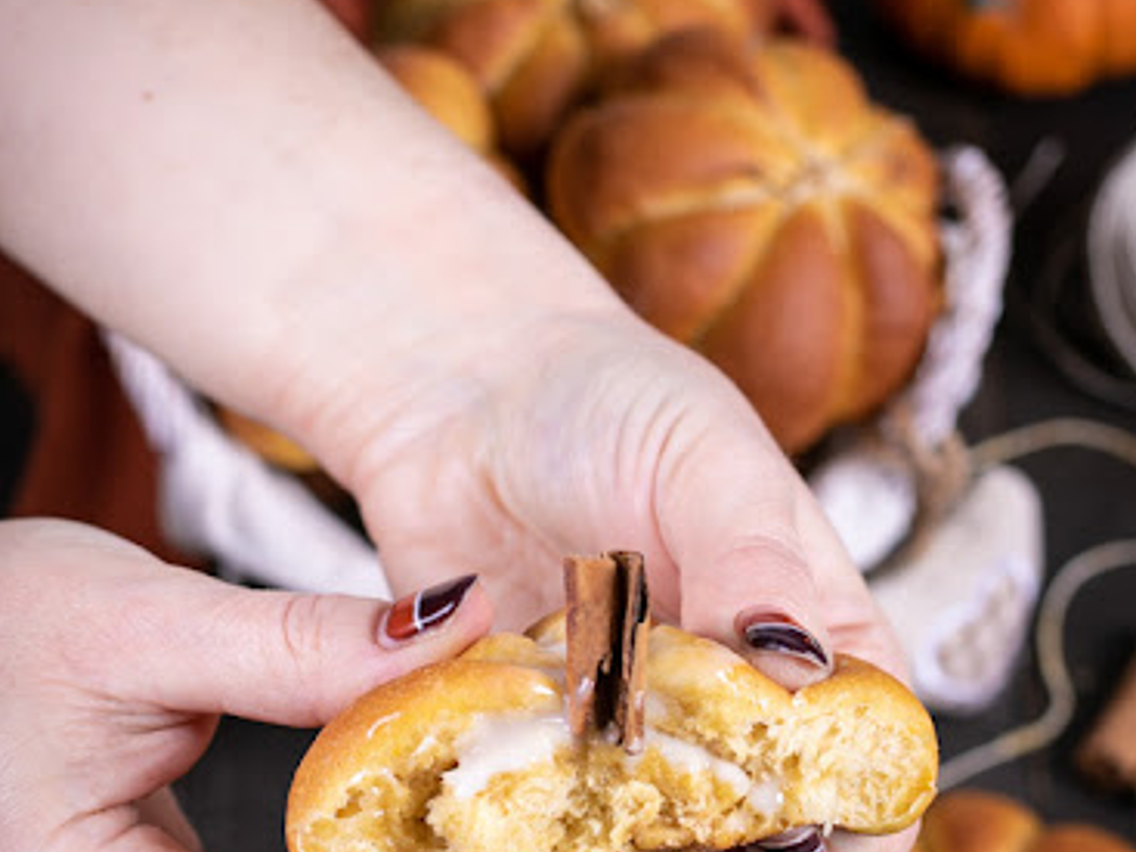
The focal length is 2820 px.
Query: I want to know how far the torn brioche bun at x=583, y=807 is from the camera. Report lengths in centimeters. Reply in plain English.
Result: From where the picture was taken, the torn brioche bun at x=583, y=807 is about 42.7 centimeters away.
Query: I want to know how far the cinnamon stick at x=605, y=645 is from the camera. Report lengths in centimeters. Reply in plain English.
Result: From where the picture was taken, the cinnamon stick at x=605, y=645 is about 41.0 centimeters away.
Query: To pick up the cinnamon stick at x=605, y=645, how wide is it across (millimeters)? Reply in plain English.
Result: Side to side, the width of the cinnamon stick at x=605, y=645 is about 12 millimeters.
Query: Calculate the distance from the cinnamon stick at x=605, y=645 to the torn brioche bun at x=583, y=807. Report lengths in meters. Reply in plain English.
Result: The distance of the cinnamon stick at x=605, y=645 from the torn brioche bun at x=583, y=807 is about 0.030 meters.
